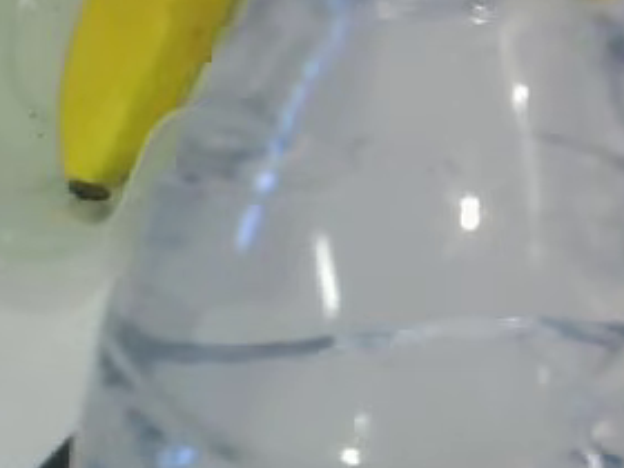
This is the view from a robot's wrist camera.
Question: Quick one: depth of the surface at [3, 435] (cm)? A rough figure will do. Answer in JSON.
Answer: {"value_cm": 32}

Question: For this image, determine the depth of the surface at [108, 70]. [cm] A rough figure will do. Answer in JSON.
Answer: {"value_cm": 31}

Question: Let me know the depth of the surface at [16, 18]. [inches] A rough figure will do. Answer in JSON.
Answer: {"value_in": 15}

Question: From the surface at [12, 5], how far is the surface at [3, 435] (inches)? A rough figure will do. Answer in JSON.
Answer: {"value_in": 6}

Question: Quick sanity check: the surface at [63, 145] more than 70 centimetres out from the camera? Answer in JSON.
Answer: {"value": false}

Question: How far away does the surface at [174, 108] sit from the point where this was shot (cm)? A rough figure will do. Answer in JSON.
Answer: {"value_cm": 32}

